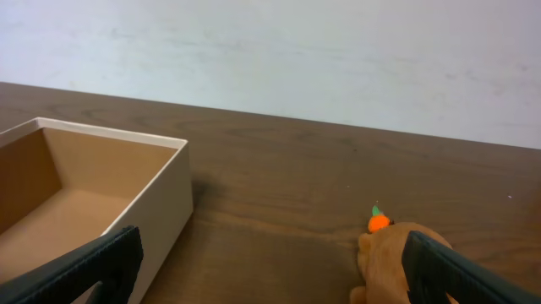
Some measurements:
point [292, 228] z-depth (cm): 33.2
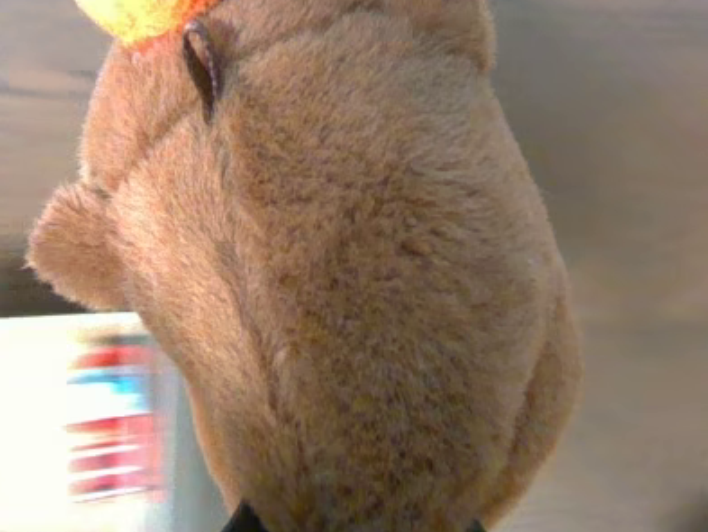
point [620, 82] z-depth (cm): 42.3
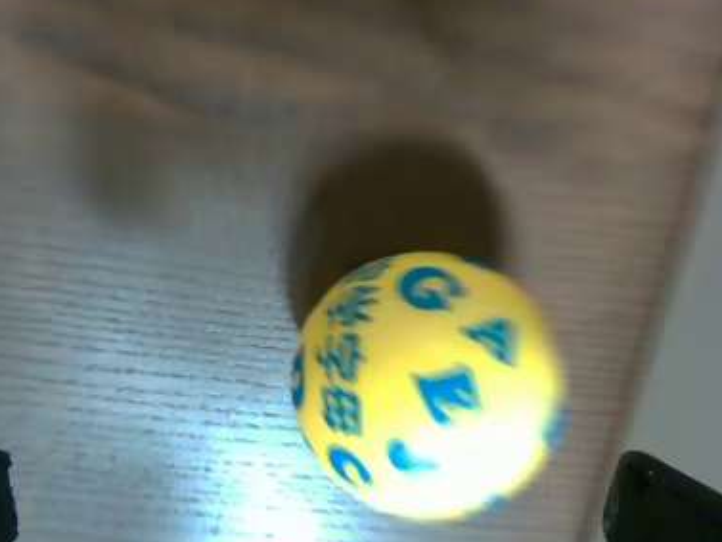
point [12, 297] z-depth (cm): 16.6
